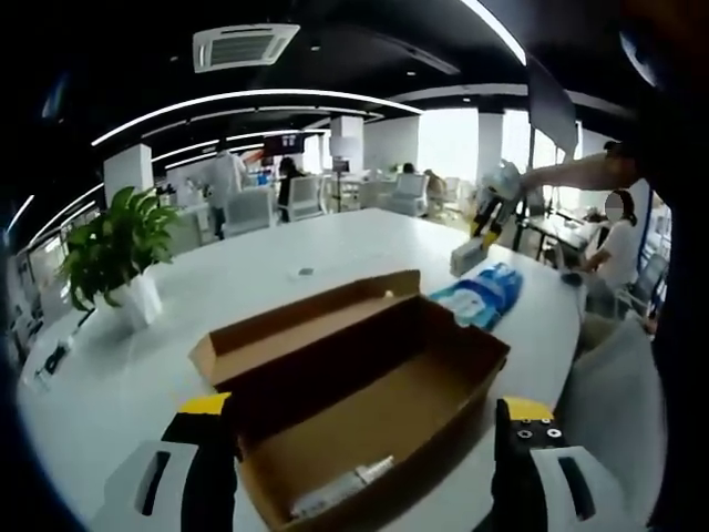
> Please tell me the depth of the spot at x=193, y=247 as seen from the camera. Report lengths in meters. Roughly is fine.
2.39
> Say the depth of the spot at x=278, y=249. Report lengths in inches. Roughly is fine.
30
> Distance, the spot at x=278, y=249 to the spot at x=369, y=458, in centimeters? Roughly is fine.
71
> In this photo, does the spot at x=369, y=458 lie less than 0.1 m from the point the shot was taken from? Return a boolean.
false
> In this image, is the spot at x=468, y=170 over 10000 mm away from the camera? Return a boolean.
false
